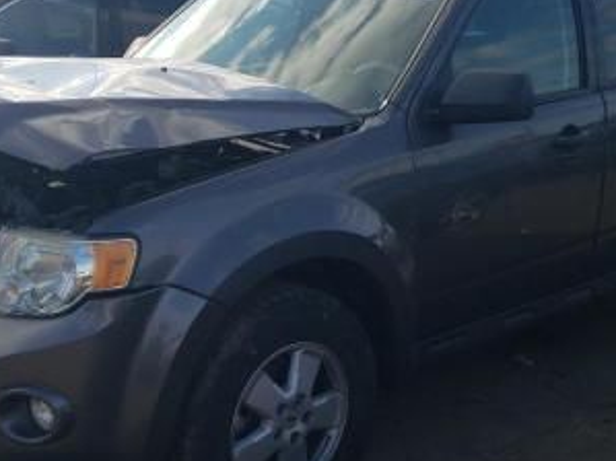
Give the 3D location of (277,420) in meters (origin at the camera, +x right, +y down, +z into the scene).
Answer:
(-0.10, 0.60, 3.29)

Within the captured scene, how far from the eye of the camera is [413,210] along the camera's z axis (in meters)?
3.65

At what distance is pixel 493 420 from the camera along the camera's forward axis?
4.37 m

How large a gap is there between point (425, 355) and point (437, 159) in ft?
2.41

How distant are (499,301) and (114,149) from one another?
73.9 inches

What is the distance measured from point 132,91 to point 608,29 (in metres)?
2.33

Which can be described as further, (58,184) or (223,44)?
(223,44)

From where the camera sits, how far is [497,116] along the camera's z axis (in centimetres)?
359

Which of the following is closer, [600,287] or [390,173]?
[390,173]

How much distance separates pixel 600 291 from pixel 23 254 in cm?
272

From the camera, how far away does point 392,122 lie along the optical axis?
361cm

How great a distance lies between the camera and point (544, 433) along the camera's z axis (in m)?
4.27

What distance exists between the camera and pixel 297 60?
4.01 metres

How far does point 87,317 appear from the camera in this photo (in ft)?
9.42

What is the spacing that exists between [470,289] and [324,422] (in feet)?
2.90

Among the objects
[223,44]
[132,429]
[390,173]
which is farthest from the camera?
[223,44]

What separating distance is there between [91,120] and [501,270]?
6.05ft

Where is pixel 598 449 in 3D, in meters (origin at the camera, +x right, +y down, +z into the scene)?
(1.14, 0.86, 4.13)

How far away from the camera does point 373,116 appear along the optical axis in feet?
11.9

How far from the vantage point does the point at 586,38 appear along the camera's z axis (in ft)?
14.6

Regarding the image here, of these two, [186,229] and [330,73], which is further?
[330,73]

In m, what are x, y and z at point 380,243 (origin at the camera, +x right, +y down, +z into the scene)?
(0.24, 0.04, 3.51)

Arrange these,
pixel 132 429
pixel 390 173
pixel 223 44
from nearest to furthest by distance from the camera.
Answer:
pixel 132 429, pixel 390 173, pixel 223 44
